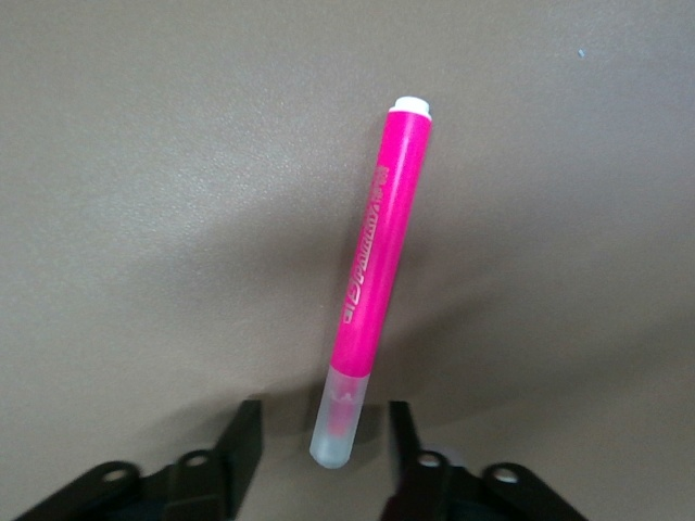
Question: Give me the longest visible dimension of the pink marker.
Options: 6.3 cm | 12.1 cm
Answer: 12.1 cm

Question: Estimate depth: the pink marker.
Options: 18.8 cm | 12.2 cm | 7.9 cm
Answer: 12.2 cm

Question: To pick up the pink marker, how wide is it across?
Answer: 1.3 cm.

